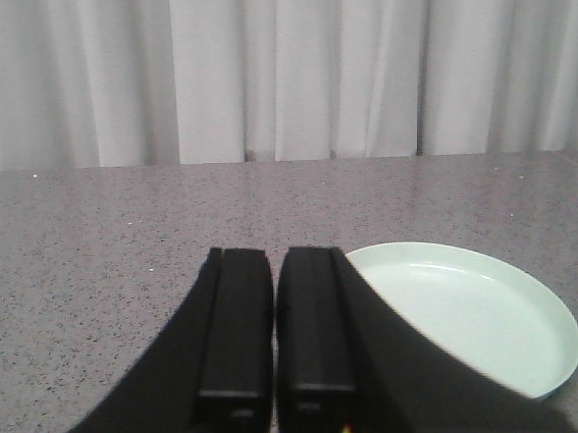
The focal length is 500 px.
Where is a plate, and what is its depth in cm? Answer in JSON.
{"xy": [474, 304], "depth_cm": 40.3}
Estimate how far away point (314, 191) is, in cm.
63.9
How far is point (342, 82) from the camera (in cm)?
71.3
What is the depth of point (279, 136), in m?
0.74
